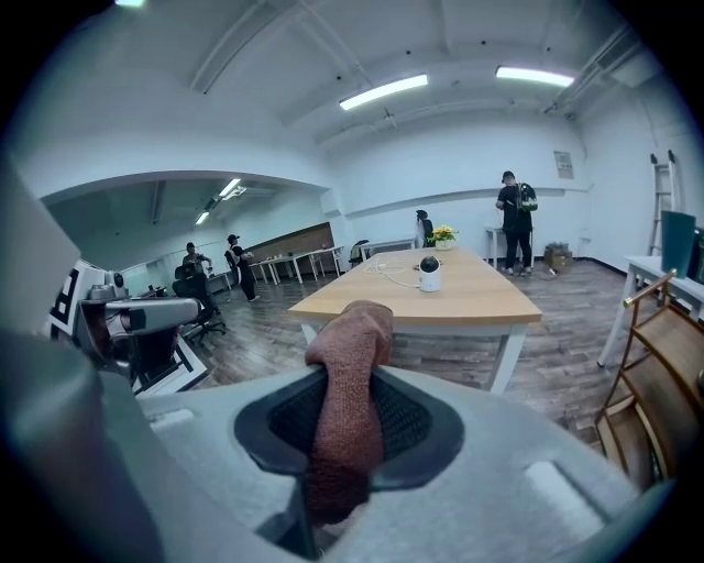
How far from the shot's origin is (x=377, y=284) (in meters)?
0.710

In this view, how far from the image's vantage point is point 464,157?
2.291 metres

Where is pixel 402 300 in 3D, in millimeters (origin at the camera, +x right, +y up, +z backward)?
(152, -55, -510)

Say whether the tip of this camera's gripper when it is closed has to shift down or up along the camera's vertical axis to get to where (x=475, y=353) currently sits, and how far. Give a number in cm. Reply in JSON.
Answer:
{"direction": "down", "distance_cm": 48.5}

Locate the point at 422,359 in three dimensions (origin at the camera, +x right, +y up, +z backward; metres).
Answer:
(0.539, -0.589, -1.177)

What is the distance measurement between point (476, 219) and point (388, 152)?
2186mm

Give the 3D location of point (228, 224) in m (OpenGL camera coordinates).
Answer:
(-5.178, 2.423, -5.733)

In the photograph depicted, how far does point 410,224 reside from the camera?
3.287 m

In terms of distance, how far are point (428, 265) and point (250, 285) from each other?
157.29 inches

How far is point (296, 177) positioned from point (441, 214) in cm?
279.4

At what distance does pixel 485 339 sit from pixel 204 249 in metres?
7.815

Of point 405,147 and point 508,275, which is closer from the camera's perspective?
point 508,275

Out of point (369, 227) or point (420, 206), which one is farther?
point (369, 227)

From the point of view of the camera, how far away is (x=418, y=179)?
2812mm

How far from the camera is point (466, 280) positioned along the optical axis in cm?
54.0

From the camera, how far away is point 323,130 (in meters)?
2.652

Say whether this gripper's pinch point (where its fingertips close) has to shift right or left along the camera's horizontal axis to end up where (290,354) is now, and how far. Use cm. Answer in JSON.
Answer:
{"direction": "left", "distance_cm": 60.7}

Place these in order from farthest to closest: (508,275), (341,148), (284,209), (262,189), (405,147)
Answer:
(284,209) > (262,189) > (341,148) > (405,147) > (508,275)

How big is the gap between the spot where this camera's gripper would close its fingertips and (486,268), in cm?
77.5

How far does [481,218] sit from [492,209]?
0.919 ft

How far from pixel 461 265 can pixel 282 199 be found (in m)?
4.974

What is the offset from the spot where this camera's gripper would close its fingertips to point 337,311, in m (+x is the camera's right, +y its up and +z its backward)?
(-0.046, -0.039, -0.423)

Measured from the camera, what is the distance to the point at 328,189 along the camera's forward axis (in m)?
3.386

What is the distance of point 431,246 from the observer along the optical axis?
270.2 centimetres

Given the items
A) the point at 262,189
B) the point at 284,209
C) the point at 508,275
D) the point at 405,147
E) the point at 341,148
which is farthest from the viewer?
the point at 284,209

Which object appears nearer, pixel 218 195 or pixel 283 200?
pixel 218 195

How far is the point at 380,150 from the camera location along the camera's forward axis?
285.3 centimetres
